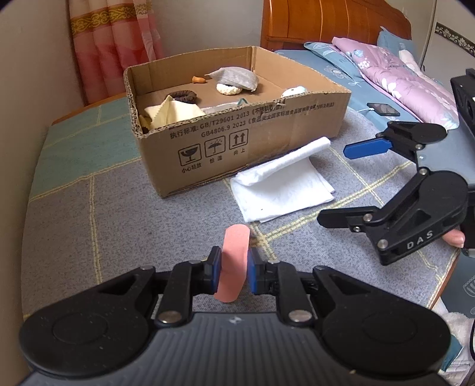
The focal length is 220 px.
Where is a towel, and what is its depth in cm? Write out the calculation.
Position in the image: (282, 186)
Edge pixels: (277, 158), (299, 209)
Apparent span = sqrt((299 - 277)**2 + (209 - 158)**2) = 56 px
Physical span ~ 5.3 cm
Depth = focal length * physical span / apparent span = 220 * 5.3 / 56 = 20.8 cm
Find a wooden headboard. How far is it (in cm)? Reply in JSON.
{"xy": [329, 21], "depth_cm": 92.9}
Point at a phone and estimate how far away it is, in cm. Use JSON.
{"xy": [383, 109], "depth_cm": 62.7}
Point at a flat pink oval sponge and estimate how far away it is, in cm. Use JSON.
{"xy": [234, 249], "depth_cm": 15.8}
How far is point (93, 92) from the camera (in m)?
0.593
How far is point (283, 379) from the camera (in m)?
0.037
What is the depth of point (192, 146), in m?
0.181
